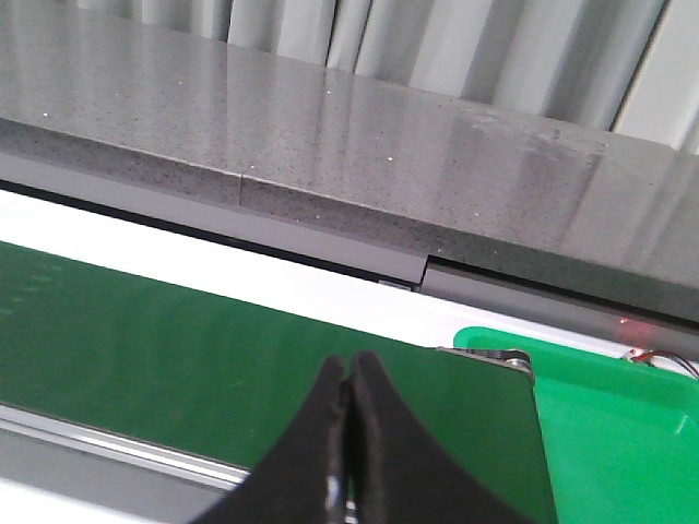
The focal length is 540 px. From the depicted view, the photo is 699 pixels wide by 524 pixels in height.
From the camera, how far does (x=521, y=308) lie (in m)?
0.614

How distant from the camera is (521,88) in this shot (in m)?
1.083

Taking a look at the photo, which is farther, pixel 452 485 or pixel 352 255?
pixel 352 255

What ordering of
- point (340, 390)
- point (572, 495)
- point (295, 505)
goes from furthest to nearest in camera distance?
point (572, 495), point (340, 390), point (295, 505)

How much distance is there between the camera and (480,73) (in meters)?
1.075

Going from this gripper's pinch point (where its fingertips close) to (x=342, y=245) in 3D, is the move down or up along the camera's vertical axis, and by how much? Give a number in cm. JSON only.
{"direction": "up", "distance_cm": 3.7}

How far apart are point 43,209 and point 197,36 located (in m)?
0.630

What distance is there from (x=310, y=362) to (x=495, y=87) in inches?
34.93

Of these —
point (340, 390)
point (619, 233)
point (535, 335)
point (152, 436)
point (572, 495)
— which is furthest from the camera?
point (619, 233)

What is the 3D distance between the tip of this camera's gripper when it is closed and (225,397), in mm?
256

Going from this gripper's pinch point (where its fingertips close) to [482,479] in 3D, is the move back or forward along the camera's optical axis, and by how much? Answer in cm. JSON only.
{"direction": "forward", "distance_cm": 21.7}

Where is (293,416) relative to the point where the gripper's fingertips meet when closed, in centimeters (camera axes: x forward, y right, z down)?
(23.2, -3.7, 7.6)

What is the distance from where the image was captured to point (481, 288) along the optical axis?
61.1 cm

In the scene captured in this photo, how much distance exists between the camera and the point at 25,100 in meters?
0.640

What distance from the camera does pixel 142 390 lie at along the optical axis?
343mm

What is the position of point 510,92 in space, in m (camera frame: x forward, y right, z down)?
(1.093, 0.333, -0.318)

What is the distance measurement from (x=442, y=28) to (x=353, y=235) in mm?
643

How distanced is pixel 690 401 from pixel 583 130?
26.72 inches

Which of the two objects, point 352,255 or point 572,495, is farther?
point 352,255

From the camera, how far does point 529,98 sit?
42.71 inches

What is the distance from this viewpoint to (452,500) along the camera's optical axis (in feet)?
0.206

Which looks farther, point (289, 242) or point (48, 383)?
point (289, 242)

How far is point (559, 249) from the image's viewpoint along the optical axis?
0.575m

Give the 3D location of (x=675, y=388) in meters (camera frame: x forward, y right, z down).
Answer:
(0.517, 0.314, 0.132)

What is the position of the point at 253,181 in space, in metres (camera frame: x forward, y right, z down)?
(0.584, -0.100, -0.073)

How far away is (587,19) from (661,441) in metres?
0.820

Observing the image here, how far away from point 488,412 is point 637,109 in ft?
3.008
